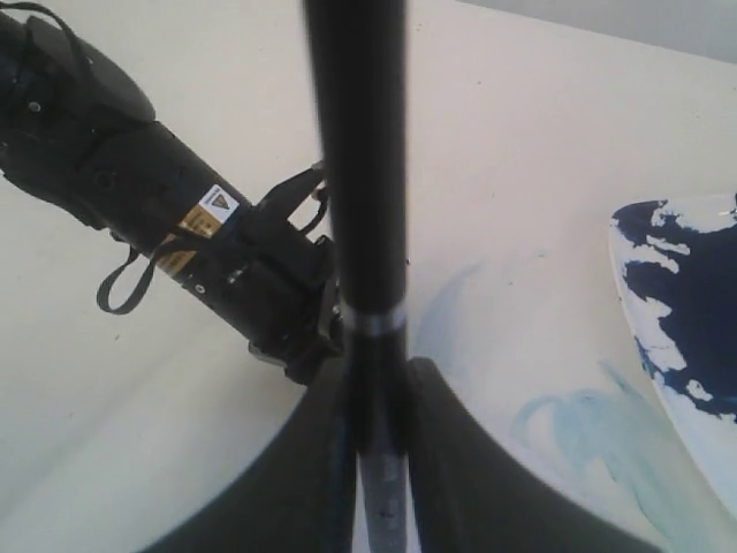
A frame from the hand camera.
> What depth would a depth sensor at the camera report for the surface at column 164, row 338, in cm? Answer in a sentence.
It's 41.2 centimeters away.
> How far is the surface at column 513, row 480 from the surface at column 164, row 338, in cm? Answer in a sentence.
I get 37.8 centimeters.
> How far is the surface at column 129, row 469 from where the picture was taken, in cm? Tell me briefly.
Depth: 34.8 centimeters.
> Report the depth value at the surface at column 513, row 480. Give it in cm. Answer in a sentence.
I'd say 7.3 centimeters.
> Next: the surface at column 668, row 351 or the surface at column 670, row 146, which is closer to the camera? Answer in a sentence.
The surface at column 668, row 351 is closest.
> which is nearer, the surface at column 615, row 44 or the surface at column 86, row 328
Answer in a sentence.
The surface at column 86, row 328 is closest.
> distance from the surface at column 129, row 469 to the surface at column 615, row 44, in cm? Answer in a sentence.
I'd say 58.6 centimeters.
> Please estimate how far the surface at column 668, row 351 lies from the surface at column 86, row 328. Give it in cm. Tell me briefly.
Roughly 40.0 centimeters.
